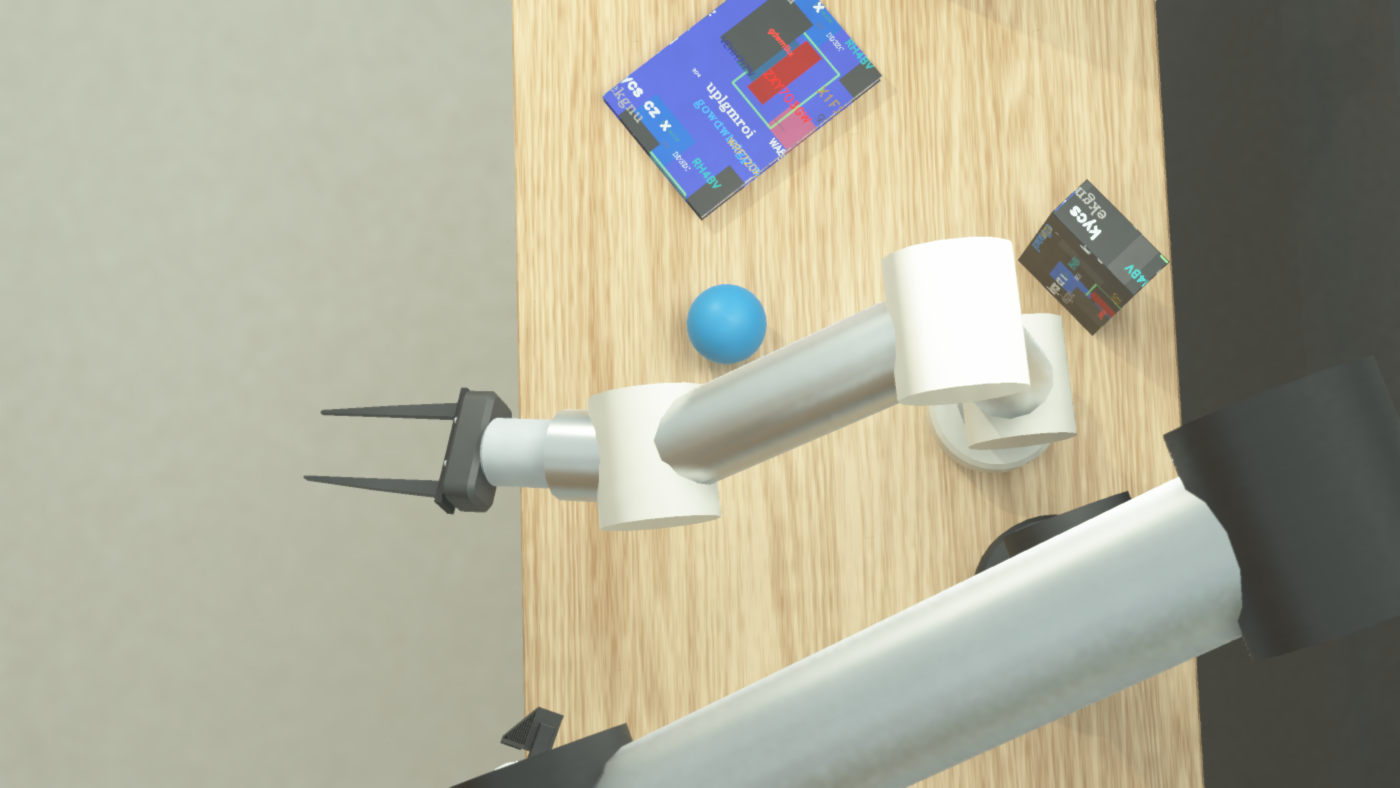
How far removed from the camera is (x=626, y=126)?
6.131ft

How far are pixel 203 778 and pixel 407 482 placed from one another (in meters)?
1.128

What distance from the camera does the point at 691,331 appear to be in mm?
1796

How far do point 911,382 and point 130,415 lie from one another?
151.5 cm

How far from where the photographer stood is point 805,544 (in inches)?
71.56

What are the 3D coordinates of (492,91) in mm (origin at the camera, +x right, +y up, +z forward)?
(-257, 374, 2702)

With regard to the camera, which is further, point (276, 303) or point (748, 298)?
point (276, 303)

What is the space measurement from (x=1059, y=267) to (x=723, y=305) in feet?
0.899

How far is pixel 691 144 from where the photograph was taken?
1852 millimetres

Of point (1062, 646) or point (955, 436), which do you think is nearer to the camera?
point (1062, 646)

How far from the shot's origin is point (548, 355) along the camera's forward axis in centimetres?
184.0

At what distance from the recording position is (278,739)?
258.4 cm

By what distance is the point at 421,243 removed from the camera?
2.673 meters

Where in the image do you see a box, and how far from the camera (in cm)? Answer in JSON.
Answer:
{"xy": [1091, 257], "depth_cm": 168.2}

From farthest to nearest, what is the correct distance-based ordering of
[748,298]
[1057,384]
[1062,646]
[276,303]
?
[276,303] > [748,298] > [1057,384] > [1062,646]

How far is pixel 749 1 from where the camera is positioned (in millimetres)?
1871

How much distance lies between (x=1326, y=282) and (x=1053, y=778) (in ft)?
1.606

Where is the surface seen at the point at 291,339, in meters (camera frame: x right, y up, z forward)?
(-0.496, 0.066, 2.655)
